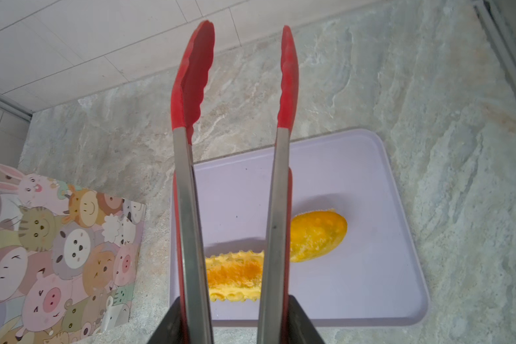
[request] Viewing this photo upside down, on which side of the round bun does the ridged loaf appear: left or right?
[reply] right
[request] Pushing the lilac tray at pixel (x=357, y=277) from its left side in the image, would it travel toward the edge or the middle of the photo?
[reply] the edge
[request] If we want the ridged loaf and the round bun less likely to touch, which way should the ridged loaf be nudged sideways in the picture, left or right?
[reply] left
